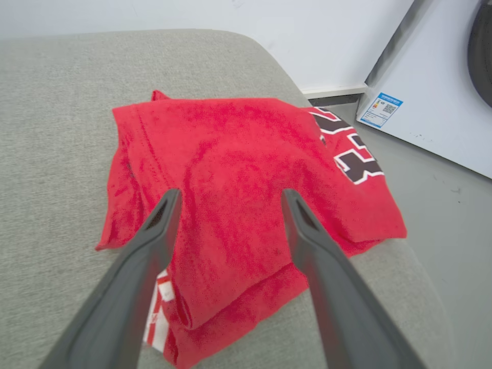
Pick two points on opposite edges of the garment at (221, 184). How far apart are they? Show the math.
True size ≈ 15.7 cm
Edge pixels: (169, 97), (290, 300)
Apparent size = √((290 − 169)² + (300 − 97)²) = 236 px
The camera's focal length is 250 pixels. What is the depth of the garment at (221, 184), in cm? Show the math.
Depth = focal length × true size ÷ apparent size = 250 × 15.7 ÷ 236 = 16.6 cm
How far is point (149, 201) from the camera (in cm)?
14.9
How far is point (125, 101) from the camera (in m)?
0.25
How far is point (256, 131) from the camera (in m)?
0.18
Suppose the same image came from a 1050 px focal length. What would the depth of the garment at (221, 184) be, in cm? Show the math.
Depth = focal length × true size ÷ apparent size = 1050 × 15.7 ÷ 236 = 69.9 cm
